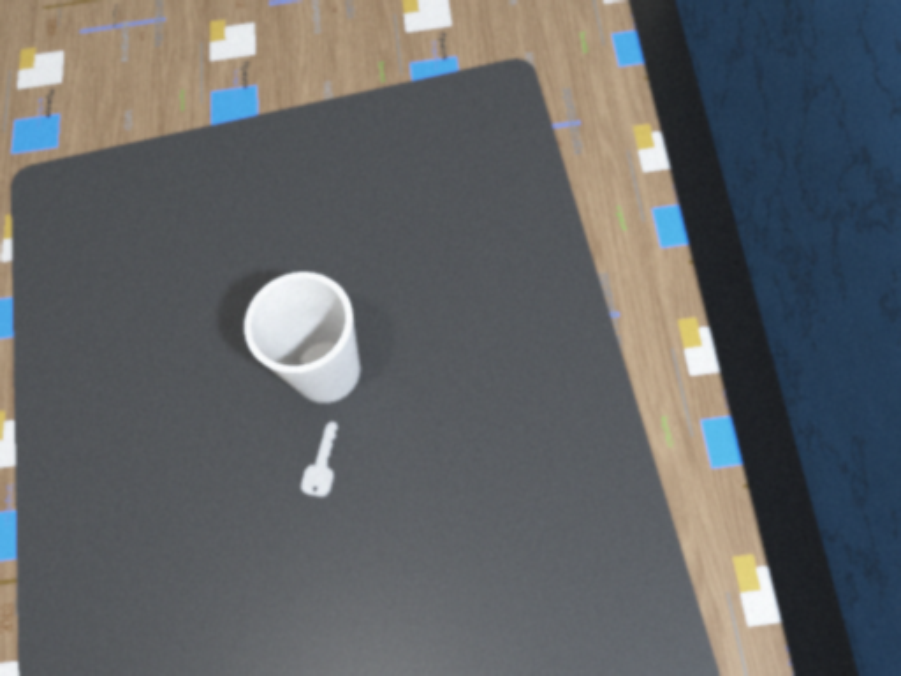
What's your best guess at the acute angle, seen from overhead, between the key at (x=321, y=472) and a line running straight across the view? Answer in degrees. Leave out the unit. 78
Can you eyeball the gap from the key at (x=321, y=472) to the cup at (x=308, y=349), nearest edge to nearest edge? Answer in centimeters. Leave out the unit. 1.5
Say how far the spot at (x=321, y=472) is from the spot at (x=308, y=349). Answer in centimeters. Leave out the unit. 8.8
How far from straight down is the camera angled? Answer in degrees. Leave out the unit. 23
